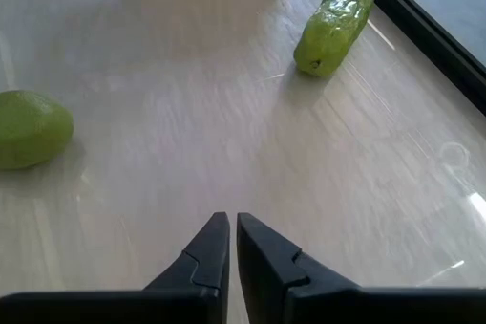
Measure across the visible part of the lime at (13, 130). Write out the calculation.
Real size ≈ 4.6 cm
Opposite edges: (13, 90), (13, 170)
Size in the image = 170 − 90 = 80 px
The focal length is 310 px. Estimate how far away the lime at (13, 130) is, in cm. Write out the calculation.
Distance from the camera = focal length × real size ÷ size in the image = 310 × 4.6 ÷ 80 = 17.8 cm
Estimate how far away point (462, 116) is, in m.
0.272
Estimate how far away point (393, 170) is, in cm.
23.4
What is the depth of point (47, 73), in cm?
23.4
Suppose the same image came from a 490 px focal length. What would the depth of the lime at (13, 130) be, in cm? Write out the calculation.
Distance from the camera = focal length × real size ÷ size in the image = 490 × 4.6 ÷ 80 = 28.2 cm
